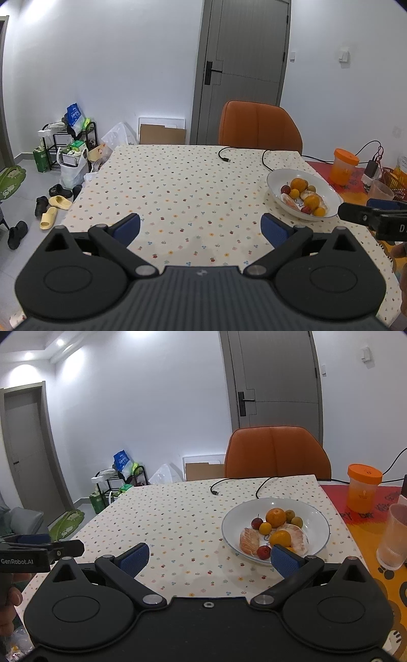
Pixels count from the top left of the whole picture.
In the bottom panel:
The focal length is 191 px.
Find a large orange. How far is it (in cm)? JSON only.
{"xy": [276, 517], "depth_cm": 36.2}
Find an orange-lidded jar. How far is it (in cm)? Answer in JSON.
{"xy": [364, 489], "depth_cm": 34.6}
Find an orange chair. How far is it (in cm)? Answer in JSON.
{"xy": [277, 450], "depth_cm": 77.0}
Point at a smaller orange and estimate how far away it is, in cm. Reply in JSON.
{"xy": [280, 538], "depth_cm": 30.3}
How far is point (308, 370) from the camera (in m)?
1.264
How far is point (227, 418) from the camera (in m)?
1.665
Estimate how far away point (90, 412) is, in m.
1.836
